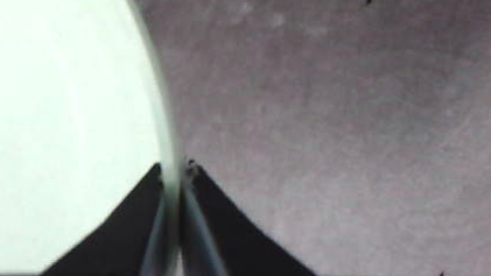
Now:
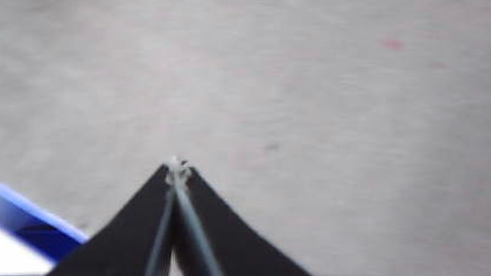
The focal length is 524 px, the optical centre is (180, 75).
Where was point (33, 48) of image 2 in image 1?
hidden
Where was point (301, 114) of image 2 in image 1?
[483, 233]
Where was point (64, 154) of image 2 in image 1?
hidden
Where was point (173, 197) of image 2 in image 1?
on the gripper
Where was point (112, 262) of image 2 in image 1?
on the gripper
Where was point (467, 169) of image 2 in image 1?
out of view
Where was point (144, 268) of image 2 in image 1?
on the gripper
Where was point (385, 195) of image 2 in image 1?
out of view
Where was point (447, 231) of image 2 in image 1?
out of view
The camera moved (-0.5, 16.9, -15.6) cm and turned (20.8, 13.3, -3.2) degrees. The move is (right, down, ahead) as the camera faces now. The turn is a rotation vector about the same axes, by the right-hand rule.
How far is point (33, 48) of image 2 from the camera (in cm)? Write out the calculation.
In image 1: hidden, so can't triangulate
Estimated depth ≈ 48.4 cm
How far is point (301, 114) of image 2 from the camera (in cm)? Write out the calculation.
In image 1: (483, 233)
Lens distortion: small
With the camera's turn undone = (483, 233) rotated by (-20.8, -13.3, 3.2) degrees = (363, 461)
Shift in y = 461 - 114 = 347 px
Pixels from centre = 461 - 75 = 386 px
Depth = (focal length · move down - pixels from centre · move ahead) / shift = (524 · 16.9 - 386 · (-15.6)) / 347 = (8855.6 - (-6021.6)) / 347 = 14877.2 / 347 = 42.9 cm
